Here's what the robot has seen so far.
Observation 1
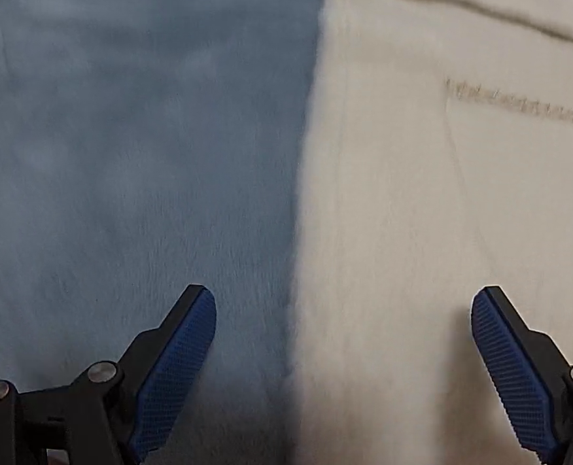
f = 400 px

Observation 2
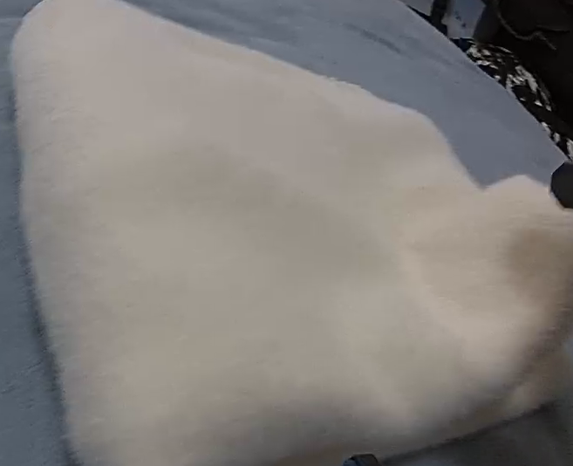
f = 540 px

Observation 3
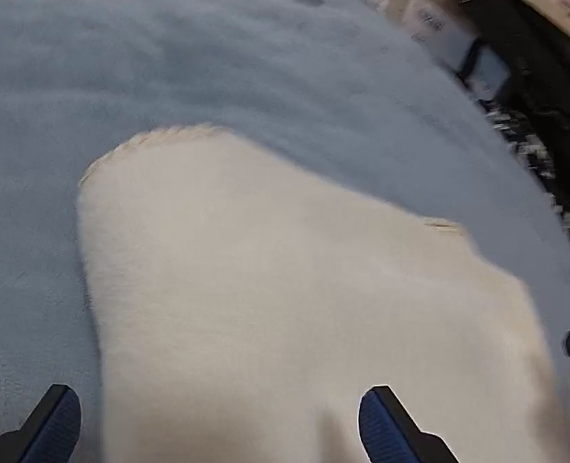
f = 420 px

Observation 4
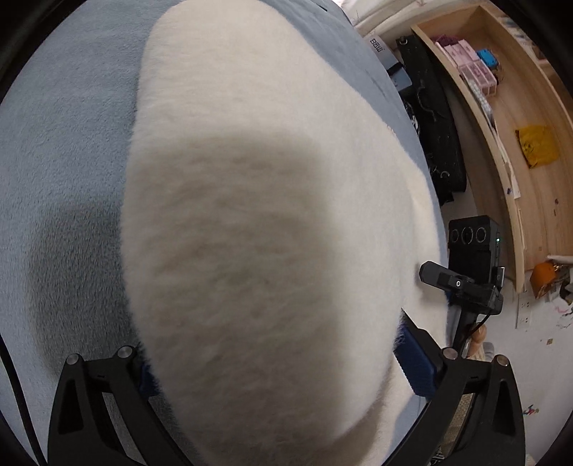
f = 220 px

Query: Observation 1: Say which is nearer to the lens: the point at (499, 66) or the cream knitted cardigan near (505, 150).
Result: the cream knitted cardigan near (505, 150)
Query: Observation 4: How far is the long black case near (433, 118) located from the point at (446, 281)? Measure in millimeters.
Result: 847 mm
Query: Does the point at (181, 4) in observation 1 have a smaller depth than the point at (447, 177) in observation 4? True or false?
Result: true
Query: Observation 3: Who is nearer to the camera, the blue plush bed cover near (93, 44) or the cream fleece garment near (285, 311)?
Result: the cream fleece garment
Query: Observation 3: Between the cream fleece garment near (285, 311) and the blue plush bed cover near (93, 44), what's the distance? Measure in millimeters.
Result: 336 mm
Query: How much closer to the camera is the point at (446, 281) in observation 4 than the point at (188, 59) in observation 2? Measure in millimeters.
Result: 150 mm
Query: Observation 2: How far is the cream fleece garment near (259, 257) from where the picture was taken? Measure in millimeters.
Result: 196 mm
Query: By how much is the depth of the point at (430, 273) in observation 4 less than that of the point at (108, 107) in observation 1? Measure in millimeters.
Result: 43 mm
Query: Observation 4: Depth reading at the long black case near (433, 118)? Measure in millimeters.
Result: 618 mm
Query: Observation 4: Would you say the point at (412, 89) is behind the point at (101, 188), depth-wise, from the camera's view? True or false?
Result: true
